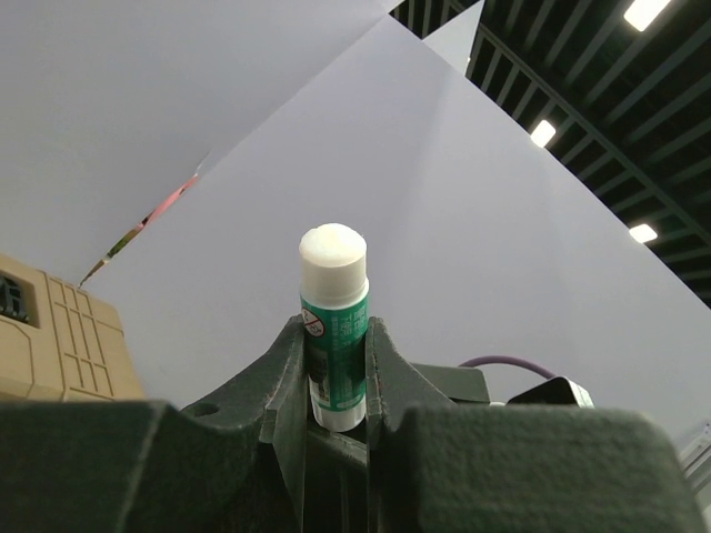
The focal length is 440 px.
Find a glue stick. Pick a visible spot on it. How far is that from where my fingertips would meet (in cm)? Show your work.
Where the fingertips would meet: at (339, 327), depth ≈ 14.9 cm
Glue stick: at (334, 280), depth ≈ 11.6 cm
Forward = object depth − fingertip depth = 11.6 − 14.9 = -3.3 cm
Right of the fingertips ≈ 0.0 cm
Down from the fingertips ≈ -1.7 cm
Distance = √(forward² + right² + down²) = √((-3.3)² + 0.0² + (-1.7)²) = 3.7 cm
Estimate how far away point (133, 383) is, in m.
0.506
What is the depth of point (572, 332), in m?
0.799
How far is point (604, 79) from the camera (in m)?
2.144
